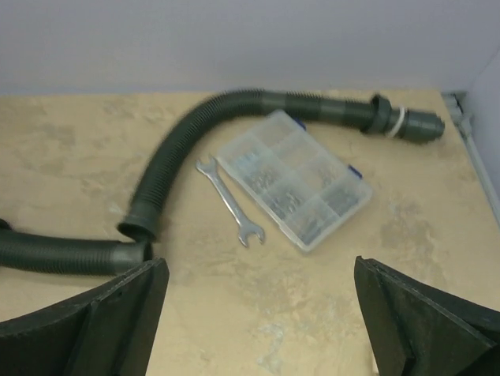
Measured sideways from the fingers, the position of the wrench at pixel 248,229 is 2 cm left.
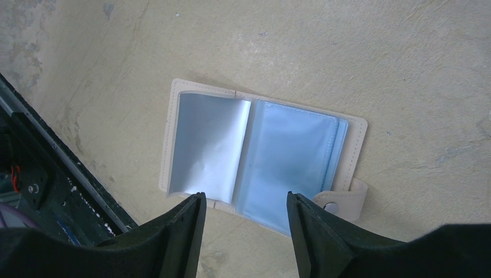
Measured sideways from the fingers, the position of the card holder at pixel 311,144 is 5 cm right.
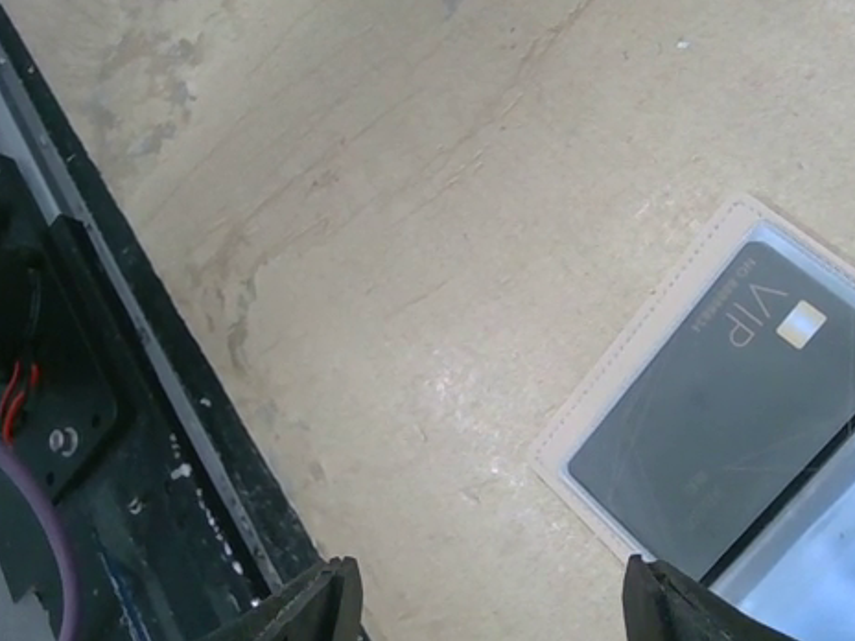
Measured sideways from the fingers, the position of the dark grey credit card is 7 cm right.
